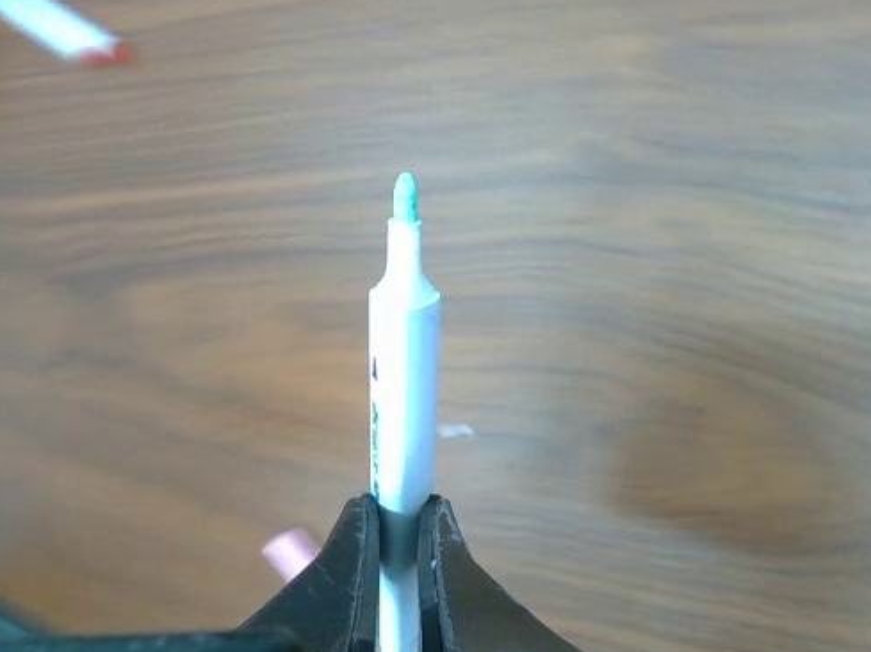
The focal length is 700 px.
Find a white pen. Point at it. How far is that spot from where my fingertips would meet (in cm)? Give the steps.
Where the fingertips would meet: pixel (401, 512), depth ~ 14.9 cm
White pen: pixel (403, 300), depth ~ 11.9 cm
Ahead = object depth - fingertip depth = 11.9 - 14.9 = -3.0 cm
Right of the fingertips ~ 0.1 cm
Down from the fingertips ~ -4.0 cm
Total distance = sqrt(ahead**2 + right**2 + down**2) = sqrt((-3.0)**2 + 0.1**2 + (-4.0)**2) = 5.0 cm
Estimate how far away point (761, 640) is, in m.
0.20
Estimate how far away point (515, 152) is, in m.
0.22
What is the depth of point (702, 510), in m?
0.21
